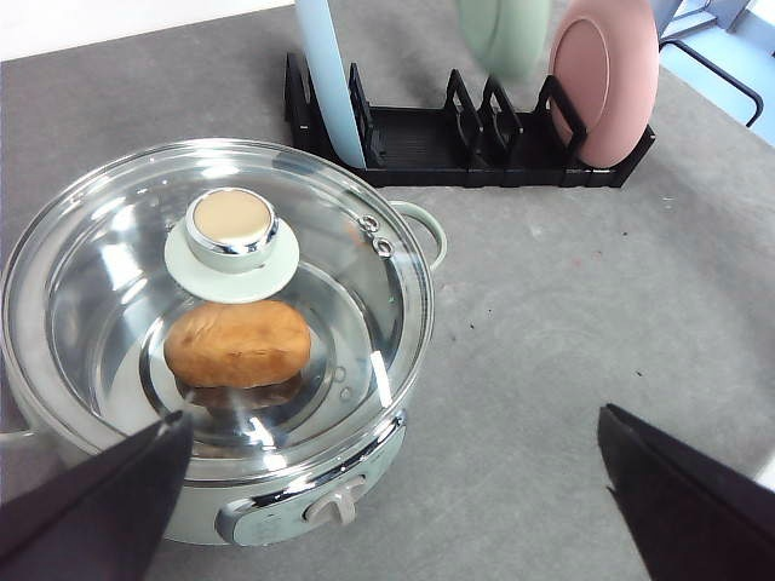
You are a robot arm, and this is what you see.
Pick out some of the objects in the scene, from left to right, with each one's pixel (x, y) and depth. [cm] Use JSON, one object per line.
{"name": "brown bread roll", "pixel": [262, 343], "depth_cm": 35.7}
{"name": "glass lid", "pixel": [268, 294], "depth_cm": 29.8}
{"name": "light blue plate", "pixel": [323, 59], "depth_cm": 44.6}
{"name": "black dish rack", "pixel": [458, 143], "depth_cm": 65.9}
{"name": "pink plate", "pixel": [604, 55], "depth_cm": 55.7}

